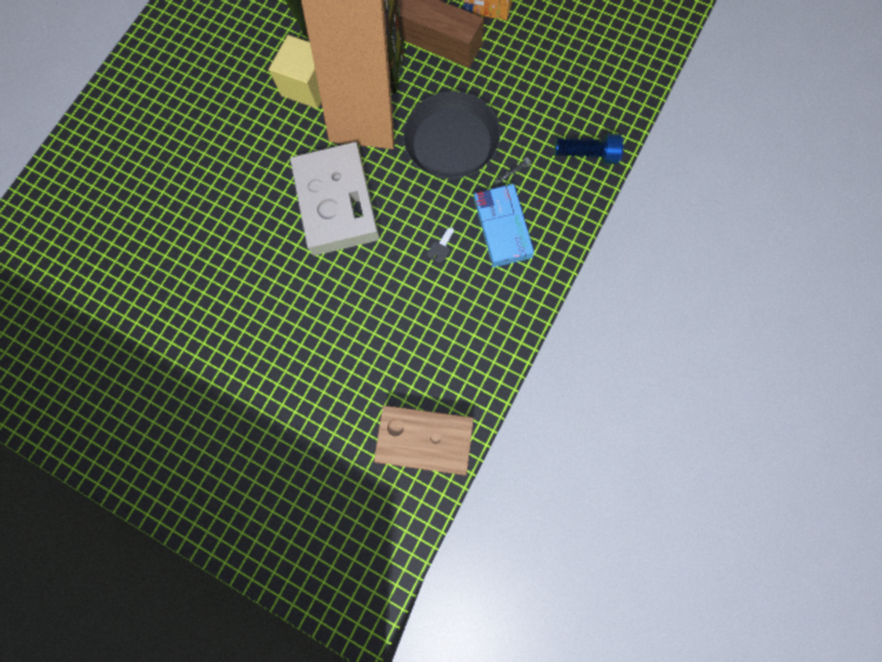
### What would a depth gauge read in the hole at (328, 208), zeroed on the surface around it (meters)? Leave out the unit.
0.006

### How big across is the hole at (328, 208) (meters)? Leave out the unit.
0.023

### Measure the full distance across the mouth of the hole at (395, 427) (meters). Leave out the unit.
0.016

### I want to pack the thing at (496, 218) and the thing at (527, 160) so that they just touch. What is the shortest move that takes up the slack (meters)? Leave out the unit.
0.011

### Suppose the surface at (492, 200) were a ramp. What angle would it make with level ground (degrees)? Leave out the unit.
0

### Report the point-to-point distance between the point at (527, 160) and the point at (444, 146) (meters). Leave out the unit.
0.092

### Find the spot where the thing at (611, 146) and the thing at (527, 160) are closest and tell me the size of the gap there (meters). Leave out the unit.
0.026

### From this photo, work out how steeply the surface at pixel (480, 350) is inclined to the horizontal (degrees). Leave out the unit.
0

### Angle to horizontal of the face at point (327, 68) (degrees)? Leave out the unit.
71

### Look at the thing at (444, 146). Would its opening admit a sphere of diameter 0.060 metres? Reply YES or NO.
YES

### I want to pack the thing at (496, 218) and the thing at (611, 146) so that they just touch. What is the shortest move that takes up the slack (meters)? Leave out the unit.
0.056

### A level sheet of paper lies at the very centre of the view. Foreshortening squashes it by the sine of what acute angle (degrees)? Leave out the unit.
76

